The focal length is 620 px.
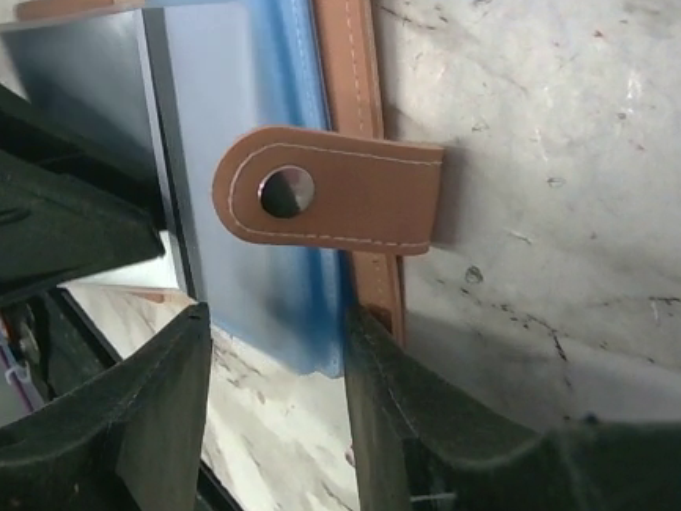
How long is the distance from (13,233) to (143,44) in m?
0.062

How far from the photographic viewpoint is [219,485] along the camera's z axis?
0.271m

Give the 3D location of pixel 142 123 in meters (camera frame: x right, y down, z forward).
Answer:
(-0.058, -0.039, 0.176)

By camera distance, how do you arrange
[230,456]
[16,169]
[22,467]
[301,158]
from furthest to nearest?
[230,456] → [16,169] → [301,158] → [22,467]

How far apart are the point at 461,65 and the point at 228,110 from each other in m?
0.055

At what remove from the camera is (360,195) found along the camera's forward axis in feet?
0.367

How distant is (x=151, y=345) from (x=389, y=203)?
52mm

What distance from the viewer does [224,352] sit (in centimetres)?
21.7

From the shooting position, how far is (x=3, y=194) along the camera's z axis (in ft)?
0.508

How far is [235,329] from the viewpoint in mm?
174

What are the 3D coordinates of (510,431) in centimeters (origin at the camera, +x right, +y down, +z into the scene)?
(2.0, 2.1, 7.6)

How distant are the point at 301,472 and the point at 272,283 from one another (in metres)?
0.082

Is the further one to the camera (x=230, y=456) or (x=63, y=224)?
(x=230, y=456)

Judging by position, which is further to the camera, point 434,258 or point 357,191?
point 434,258

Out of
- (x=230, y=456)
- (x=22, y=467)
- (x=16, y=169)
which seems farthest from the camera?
(x=230, y=456)

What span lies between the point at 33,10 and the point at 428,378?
8.54 inches

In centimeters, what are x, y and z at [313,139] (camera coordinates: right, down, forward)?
(-0.5, -2.0, 10.5)

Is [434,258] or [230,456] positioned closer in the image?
[434,258]

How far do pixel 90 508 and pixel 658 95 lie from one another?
0.092 metres

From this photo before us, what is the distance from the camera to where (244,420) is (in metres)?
0.222

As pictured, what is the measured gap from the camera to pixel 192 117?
0.503 feet

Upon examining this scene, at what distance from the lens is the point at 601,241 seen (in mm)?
104

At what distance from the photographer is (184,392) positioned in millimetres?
112
